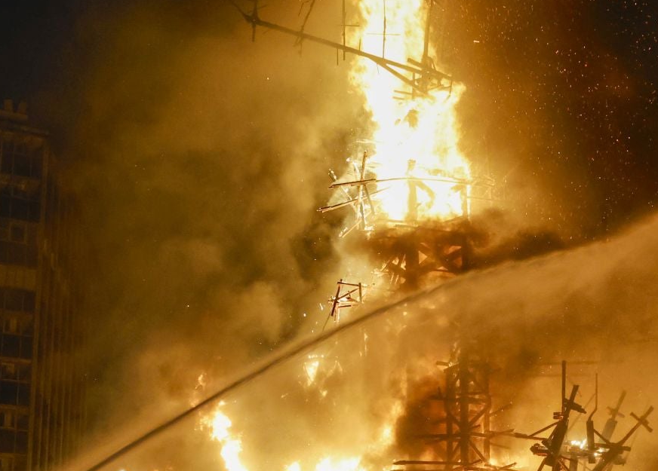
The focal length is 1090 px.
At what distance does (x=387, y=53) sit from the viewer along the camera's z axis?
33.6 m

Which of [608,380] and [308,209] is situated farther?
[308,209]

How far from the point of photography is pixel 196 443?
3771 centimetres

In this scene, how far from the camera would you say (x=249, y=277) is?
38.3 metres

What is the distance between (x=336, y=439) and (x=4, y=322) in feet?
162

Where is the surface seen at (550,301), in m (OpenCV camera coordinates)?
(6.19, 1.84, 30.19)

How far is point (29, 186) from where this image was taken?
260ft

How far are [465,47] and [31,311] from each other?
5081 cm

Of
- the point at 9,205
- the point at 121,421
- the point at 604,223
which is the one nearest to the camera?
the point at 604,223

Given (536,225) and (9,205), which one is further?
(9,205)

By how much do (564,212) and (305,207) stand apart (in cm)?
864

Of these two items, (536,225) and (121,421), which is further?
(121,421)

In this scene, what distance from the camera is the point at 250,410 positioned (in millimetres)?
36064

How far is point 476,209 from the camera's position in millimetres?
32308

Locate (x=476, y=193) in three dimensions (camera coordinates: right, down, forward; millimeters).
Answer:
(4404, -1255, 32607)

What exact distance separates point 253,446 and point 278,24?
44.3 ft

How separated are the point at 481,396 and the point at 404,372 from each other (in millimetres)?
2365

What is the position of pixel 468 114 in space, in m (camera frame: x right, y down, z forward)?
(4.25, -3.63, 33.30)

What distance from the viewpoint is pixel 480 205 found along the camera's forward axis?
32.5m

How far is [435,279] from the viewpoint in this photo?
3034cm

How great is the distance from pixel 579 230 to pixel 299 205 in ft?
30.9

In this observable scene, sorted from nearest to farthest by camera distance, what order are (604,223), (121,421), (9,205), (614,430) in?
1. (614,430)
2. (604,223)
3. (121,421)
4. (9,205)

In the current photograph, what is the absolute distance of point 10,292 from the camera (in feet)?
252
